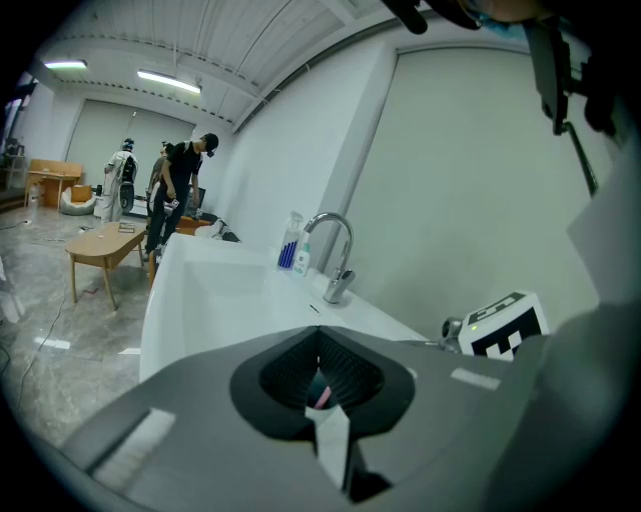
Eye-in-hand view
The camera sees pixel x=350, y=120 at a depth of 0.570 metres.
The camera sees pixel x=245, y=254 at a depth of 0.619 metres.
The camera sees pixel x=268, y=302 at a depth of 0.545 metres.
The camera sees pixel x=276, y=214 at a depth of 0.885 metres.
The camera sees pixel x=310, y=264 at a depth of 0.730 metres.
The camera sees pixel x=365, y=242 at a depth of 0.652 metres.
